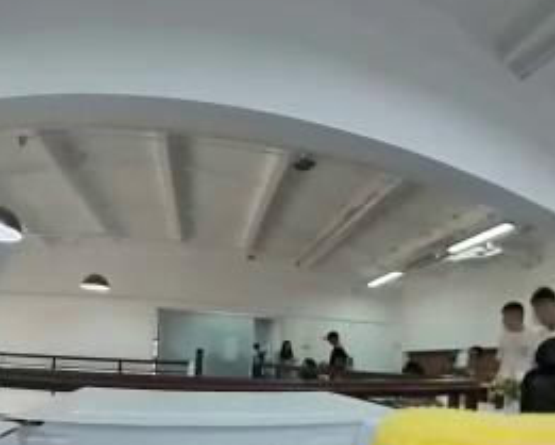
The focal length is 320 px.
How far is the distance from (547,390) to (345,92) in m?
1.697

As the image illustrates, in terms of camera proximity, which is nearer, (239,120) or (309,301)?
(239,120)

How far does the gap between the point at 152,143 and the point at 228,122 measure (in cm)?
251.6

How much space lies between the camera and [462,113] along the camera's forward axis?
1.948 m

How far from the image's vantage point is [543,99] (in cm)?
243.9

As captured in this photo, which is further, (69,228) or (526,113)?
(69,228)

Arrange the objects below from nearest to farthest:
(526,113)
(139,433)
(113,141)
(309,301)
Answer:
(139,433) → (526,113) → (113,141) → (309,301)

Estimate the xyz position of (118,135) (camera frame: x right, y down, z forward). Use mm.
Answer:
(-1738, -1045, 3563)

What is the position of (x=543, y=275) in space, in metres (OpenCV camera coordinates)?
(3.850, 0.485, 3.885)

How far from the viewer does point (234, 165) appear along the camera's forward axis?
4.094 meters

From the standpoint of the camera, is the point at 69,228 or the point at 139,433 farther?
the point at 69,228

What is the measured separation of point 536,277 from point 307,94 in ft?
14.725

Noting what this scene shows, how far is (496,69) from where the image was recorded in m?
2.315

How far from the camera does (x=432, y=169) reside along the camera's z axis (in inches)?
68.84

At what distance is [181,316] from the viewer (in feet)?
15.265

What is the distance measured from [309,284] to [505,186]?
147.12 inches

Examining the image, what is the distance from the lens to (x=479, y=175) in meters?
1.770

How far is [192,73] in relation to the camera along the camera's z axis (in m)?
1.512

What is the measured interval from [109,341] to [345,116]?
463.7cm

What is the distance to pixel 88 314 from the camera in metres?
4.530

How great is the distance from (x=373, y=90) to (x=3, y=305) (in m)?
5.834

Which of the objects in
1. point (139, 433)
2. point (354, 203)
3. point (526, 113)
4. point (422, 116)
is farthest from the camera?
point (354, 203)

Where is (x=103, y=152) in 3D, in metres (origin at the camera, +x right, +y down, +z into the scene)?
(-2.038, -0.930, 3.768)
